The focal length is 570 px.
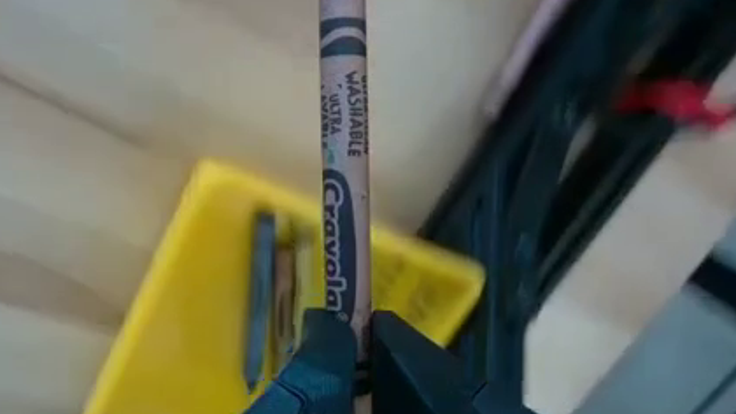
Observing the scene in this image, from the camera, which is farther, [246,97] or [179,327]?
[179,327]

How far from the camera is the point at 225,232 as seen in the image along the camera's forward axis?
0.230 m

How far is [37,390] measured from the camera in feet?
0.765

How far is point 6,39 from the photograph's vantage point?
0.177 meters

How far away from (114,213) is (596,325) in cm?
27.9

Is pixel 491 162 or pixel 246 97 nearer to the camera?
pixel 246 97

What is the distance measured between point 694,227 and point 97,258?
0.316 m

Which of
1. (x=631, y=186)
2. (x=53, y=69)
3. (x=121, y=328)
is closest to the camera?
(x=53, y=69)

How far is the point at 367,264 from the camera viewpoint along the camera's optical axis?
101 millimetres

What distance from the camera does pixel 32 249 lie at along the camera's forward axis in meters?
0.207

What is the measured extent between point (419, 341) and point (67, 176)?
0.541ft

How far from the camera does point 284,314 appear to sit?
0.248m

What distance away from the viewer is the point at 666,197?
32.1 cm

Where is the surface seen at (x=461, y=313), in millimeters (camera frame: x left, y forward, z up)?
(-35, 221, -41)

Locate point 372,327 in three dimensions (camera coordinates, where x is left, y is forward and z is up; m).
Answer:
(-0.001, 0.097, -0.021)

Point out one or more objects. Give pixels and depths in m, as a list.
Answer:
- yellow tray (181, 369): 0.250 m
- brown crayon (342, 125): 0.101 m

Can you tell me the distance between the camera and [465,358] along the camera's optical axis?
223 mm

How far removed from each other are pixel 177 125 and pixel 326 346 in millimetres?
147
